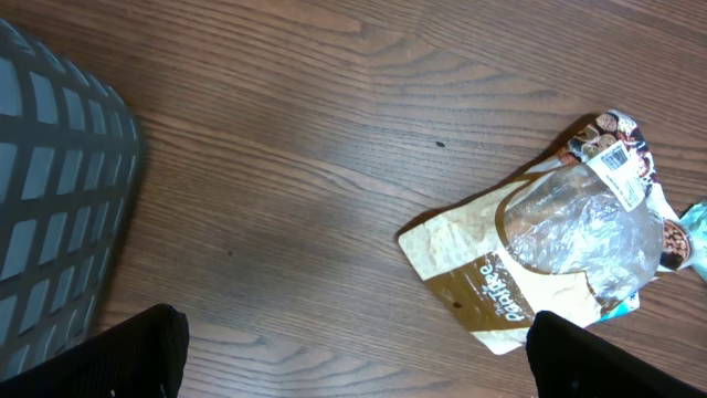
[request] I want to know how far the packet @ (550, 247) is from the camera. Measure in millimeters. No need to be exact.
[reply] 280 millimetres
[request] What depth does the camera see the small barcode @ (614, 158) at? Measure in millimeters. No need to be exact.
[reply] 285 millimetres
[request] For a two-finger grasp, how wide is the packet @ (550, 247)? Measure in millimeters. No need to be exact.
[reply] 131 millimetres
[request] Estimate the actual length of the packet @ (550, 247). Measure in millimeters. No need to be exact.
[reply] 204 millimetres
